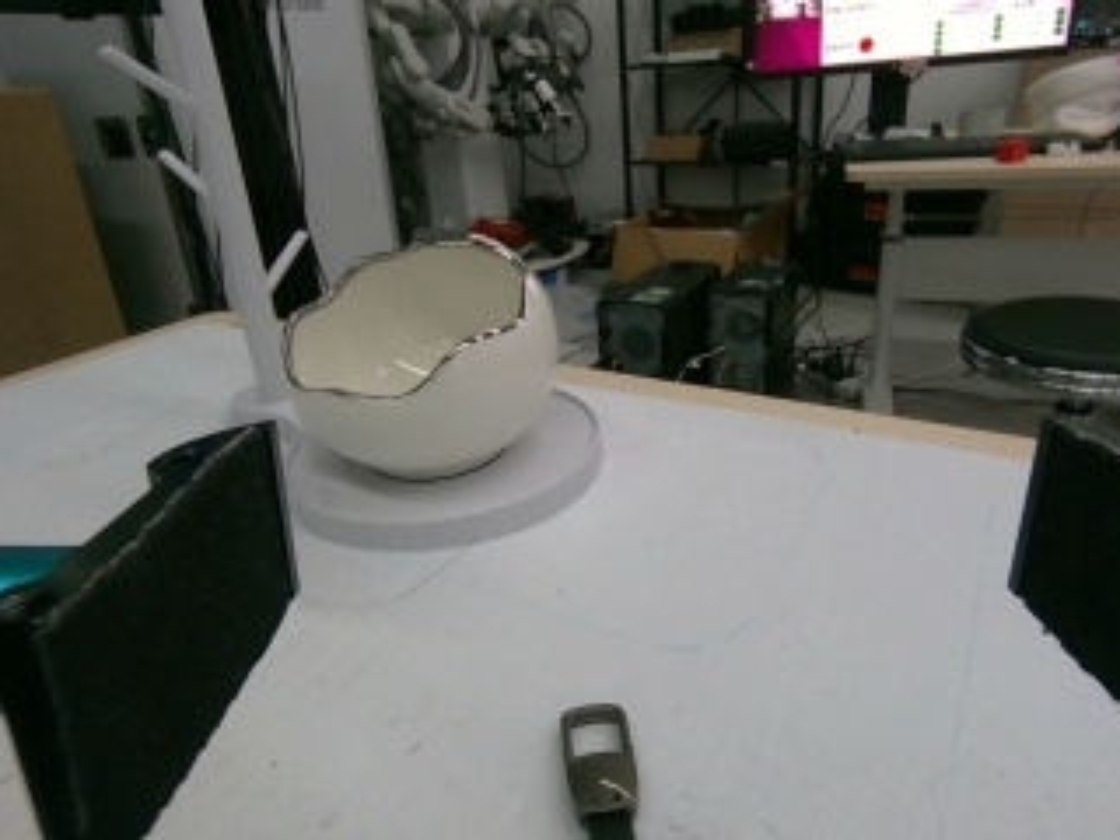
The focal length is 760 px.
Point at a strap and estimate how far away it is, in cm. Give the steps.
Pixel: (600, 778)
Edges: (567, 775), (633, 769)
Apparent size = √((633 − 567)² + (775 − 769)²) = 66 px
Physical size ≈ 1.9 cm
Depth = focal length × physical size / apparent size = 760 × 1.9 / 66 = 21.9 cm
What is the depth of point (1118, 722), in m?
0.23
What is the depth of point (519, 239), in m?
3.17
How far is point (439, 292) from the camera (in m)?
0.41
